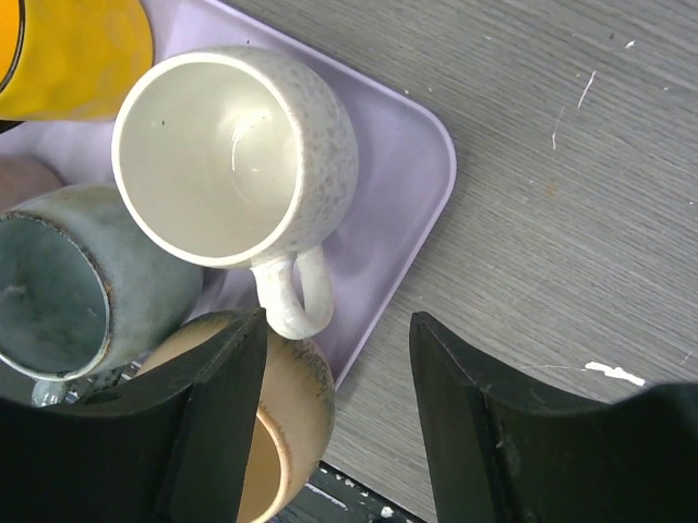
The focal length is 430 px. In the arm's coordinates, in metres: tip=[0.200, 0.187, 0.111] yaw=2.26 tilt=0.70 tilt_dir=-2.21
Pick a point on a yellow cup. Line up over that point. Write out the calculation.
Yellow cup: pixel (73, 55)
Where the gripper would land: (374, 264)
Gap right in the image ≈ -0.123 m
Gap up in the image ≈ 0.102 m
Image right, in the arm's axes = (cos(yaw), sin(yaw)) = (cos(2.26), sin(2.26)) = (-0.636, 0.772)
Image up, in the arm's axes = (-sin(yaw), cos(yaw)) = (-0.772, -0.636)
Move = gap right * image right + gap up * image up = -0.123 * (-0.636, 0.772) + 0.102 * (-0.772, -0.636) = (-0.001, -0.160) m
Target = tip + move = (0.200, 0.187) + (-0.001, -0.160) = (0.199, 0.027) m
Distance to move = sqrt((-0.001)^2 + (-0.160)^2) = 0.160 m
Lined up already (within 0.02 m)? 0.160 >= 0.02, so no
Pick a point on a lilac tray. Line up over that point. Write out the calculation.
Lilac tray: pixel (406, 146)
Where the gripper would land: (374, 264)
Gap right in the image ≈ 0.017 m
Gap up in the image ≈ 0.064 m
Image right, in the arm's axes = (cos(yaw), sin(yaw)) = (cos(2.26), sin(2.26)) = (-0.636, 0.772)
Image up, in the arm's axes = (-sin(yaw), cos(yaw)) = (-0.772, -0.636)
Move = gap right * image right + gap up * image up = 0.017 * (-0.636, 0.772) + 0.064 * (-0.772, -0.636) = (-0.060, -0.028) m
Target = tip + move = (0.200, 0.187) + (-0.060, -0.028) = (0.140, 0.159) m
Distance to move = sqrt((-0.060)^2 + (-0.028)^2) = 0.066 m
Lined up already (within 0.02 m)? 0.066 >= 0.02, so no
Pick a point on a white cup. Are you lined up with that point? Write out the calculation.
White cup: pixel (236, 155)
Where the gripper would land: (374, 264)
Gap right in the image ≈ -0.079 m
Gap up in the image ≈ 0.061 m
Image right, in the arm's axes = (cos(yaw), sin(yaw)) = (cos(2.26), sin(2.26)) = (-0.636, 0.772)
Image up, in the arm's axes = (-sin(yaw), cos(yaw)) = (-0.772, -0.636)
Move = gap right * image right + gap up * image up = -0.079 * (-0.636, 0.772) + 0.061 * (-0.772, -0.636) = (0.003, -0.100) m
Target = tip + move = (0.200, 0.187) + (0.003, -0.100) = (0.203, 0.087) m
Distance to move = sqrt(0.003^2 + (-0.100)^2) = 0.100 m
Lined up (within 0.02 m)? 0.100 >= 0.02, so no
